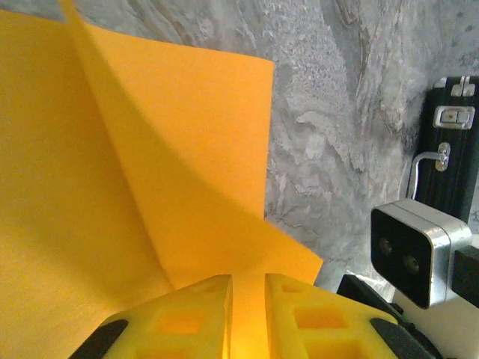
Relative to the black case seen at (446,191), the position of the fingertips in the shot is lower.
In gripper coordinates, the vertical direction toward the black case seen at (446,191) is down.
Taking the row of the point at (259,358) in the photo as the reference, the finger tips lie above it.
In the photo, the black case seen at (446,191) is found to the right of the gripper.
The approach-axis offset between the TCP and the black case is 264 millimeters.
